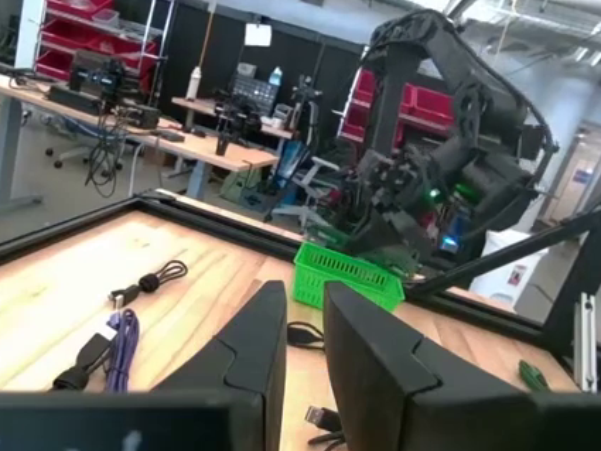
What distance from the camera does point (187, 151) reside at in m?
1.92

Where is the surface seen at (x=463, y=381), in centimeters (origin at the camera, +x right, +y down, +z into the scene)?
(2.2, 2.1, 6.3)

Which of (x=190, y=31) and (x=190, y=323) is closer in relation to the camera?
(x=190, y=323)

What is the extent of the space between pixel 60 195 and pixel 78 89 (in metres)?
1.15

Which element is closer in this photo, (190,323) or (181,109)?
(190,323)

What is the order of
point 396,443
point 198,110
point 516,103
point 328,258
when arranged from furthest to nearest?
point 198,110, point 328,258, point 516,103, point 396,443

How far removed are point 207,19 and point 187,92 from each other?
2.667ft

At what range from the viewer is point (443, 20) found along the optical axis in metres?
0.65

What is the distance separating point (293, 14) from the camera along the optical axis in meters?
4.77

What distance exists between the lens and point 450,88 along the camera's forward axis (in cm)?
59.7

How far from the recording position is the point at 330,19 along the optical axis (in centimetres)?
476.9

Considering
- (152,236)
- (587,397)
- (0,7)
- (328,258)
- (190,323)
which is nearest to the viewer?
(587,397)

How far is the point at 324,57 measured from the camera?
4659 mm

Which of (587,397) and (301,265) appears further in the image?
(301,265)

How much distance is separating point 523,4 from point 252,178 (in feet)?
12.47

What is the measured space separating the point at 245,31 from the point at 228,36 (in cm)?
18.1

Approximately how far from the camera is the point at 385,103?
731 millimetres

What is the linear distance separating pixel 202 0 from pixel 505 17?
3057 mm

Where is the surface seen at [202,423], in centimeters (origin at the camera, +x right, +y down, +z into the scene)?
(-0.8, 1.5, 3.5)

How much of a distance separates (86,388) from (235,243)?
1.474 feet

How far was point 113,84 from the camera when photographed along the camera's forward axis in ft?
6.99

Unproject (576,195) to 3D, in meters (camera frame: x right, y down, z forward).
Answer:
(2.725, -0.294, 4.737)

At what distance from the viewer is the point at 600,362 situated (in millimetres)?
745
